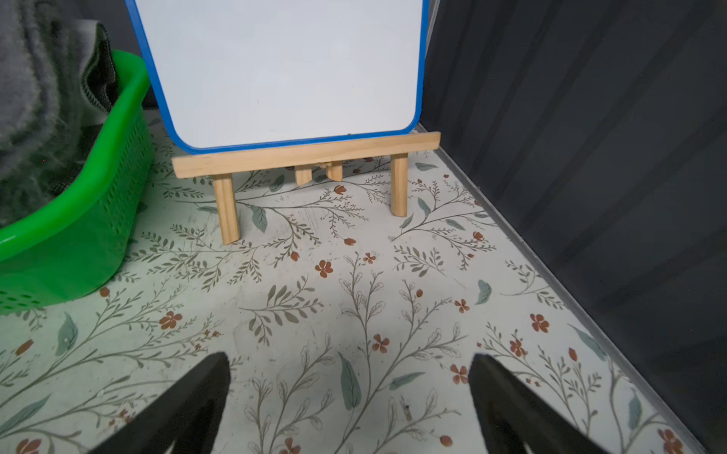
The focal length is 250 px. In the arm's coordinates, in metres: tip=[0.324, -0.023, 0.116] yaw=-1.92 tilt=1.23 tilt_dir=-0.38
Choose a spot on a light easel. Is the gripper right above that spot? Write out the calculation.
Light easel: pixel (307, 153)
Going straight down, the gripper lands at: (340, 421)
Gap right in the image ≈ -0.039 m
Gap up in the image ≈ 0.156 m
Image right, in the arm's axes = (cos(yaw), sin(yaw)) = (cos(-1.92), sin(-1.92)) = (-0.342, -0.940)
Image up, in the arm's axes = (-sin(yaw), cos(yaw)) = (0.940, -0.342)
Move = gap right * image right + gap up * image up = -0.039 * (-0.342, -0.940) + 0.156 * (0.940, -0.342) = (0.160, -0.017) m
New position = tip + move = (0.324, -0.023) + (0.160, -0.017) = (0.484, -0.040) m
Length of the move = sqrt(0.160^2 + (-0.017)^2) = 0.161 m
Lined up (within 0.02 m)? 0.161 >= 0.02, so no
